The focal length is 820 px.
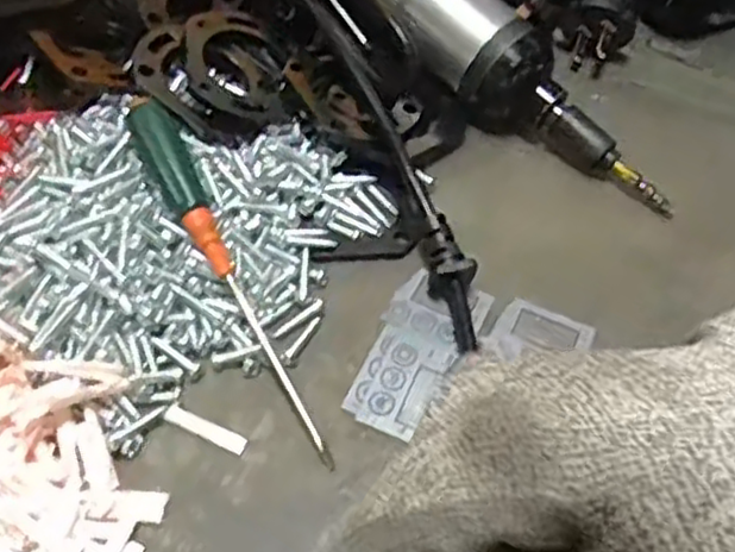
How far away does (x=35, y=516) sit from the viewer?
0.812 ft

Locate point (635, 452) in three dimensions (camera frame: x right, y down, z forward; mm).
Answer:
(56, 37, 171)

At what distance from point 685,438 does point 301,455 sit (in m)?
0.135

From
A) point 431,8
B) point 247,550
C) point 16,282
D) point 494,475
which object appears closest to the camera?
point 494,475

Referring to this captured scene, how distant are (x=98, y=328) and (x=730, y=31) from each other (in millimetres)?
333

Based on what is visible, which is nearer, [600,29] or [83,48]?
[83,48]

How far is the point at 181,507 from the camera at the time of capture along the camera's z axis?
261 millimetres

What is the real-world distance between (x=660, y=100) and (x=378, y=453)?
0.713 feet

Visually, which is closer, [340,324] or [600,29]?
[340,324]

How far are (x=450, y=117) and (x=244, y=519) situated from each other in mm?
194

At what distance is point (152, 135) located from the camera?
29.8 cm

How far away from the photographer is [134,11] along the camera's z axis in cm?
34.1

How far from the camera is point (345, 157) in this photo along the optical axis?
33.8 cm

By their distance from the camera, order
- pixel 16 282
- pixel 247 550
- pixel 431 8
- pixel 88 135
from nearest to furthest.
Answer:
pixel 247 550 < pixel 16 282 < pixel 88 135 < pixel 431 8

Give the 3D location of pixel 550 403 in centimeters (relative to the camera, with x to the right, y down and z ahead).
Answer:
(4.0, 2.8, 17.9)

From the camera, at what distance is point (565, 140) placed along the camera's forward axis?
34.3 centimetres

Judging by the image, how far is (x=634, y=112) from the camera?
0.370 m

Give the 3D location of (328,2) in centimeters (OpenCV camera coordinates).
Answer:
(-1.7, -12.0, 36.0)

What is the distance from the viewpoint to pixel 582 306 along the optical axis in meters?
0.312

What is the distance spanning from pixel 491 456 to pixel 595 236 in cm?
18.7

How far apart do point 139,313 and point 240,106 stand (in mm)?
99

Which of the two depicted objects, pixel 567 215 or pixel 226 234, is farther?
pixel 567 215

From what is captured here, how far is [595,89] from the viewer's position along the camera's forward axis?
377mm
